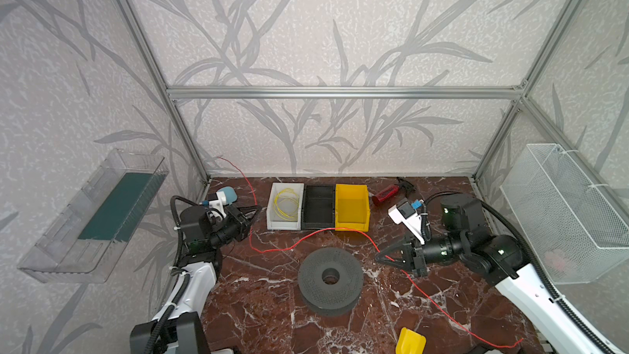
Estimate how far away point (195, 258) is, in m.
0.630
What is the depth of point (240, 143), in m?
1.153
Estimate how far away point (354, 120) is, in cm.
107.9
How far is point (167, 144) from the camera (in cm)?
101.2
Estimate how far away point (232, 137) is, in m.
1.130
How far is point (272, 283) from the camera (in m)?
0.930
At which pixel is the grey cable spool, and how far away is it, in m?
(332, 300), 0.824 m
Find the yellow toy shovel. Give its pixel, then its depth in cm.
(410, 346), 80.0 cm
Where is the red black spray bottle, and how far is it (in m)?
(383, 194), 1.127 m
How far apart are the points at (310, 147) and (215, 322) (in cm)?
71.1
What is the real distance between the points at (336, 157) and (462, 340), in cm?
78.8
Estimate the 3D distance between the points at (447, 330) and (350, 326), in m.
0.283
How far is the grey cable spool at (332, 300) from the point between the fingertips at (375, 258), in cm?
27.5
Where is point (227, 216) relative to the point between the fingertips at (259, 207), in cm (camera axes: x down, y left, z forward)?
2.2, 6.6, -7.6
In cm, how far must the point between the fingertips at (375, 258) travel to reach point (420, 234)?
11.4
